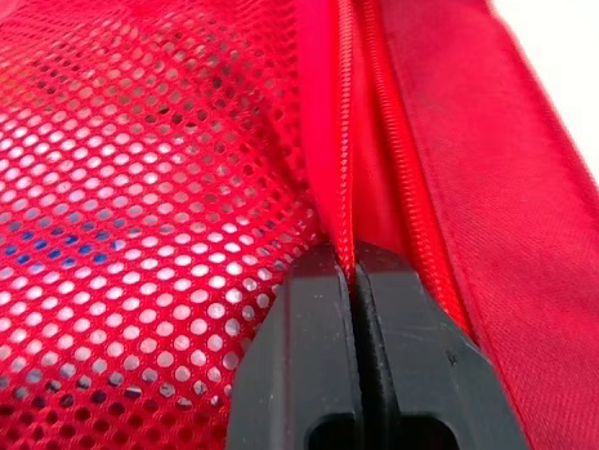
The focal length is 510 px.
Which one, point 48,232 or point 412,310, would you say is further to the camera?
point 48,232

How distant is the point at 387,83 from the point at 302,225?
4.2 centimetres

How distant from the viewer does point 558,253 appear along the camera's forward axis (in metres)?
0.094

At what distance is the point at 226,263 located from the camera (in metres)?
0.092

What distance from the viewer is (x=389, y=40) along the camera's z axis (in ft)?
0.397

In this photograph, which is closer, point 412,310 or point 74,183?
point 412,310

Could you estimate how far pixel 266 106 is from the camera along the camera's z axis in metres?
0.110

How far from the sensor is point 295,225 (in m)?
0.097

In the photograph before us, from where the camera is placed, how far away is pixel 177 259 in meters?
0.092

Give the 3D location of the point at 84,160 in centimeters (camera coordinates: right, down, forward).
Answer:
(-4.5, -1.3, 10.5)

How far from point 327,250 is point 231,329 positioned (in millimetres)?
21

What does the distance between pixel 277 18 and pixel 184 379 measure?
8.5 cm

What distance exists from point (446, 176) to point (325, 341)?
53 millimetres

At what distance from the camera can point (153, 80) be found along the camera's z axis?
112 millimetres

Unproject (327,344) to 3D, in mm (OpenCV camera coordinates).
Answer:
(4, 15, 64)

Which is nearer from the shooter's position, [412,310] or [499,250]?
[412,310]

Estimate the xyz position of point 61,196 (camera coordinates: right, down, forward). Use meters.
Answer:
(-0.048, -0.006, 0.102)

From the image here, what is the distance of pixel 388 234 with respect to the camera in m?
0.101

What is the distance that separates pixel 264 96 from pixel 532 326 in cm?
7.0

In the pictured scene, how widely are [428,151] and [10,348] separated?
0.087 m

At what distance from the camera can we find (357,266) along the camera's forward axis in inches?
3.13
